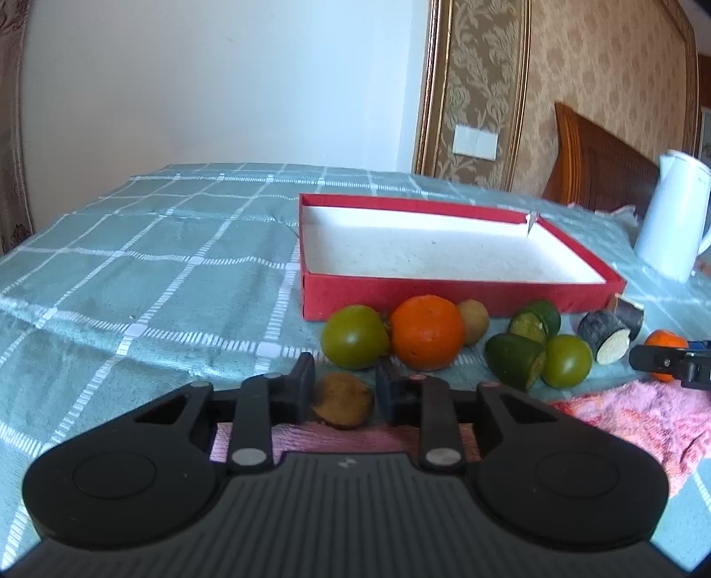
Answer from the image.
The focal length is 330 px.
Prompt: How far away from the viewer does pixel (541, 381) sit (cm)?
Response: 17.1 centimeters

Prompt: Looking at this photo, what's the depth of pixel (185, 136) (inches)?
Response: 30.1 inches

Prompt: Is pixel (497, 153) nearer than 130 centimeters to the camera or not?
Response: Yes

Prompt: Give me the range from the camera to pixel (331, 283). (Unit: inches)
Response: 7.6 inches

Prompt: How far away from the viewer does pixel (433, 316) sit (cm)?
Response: 17.0 centimeters

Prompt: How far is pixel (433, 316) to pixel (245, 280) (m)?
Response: 0.146 meters

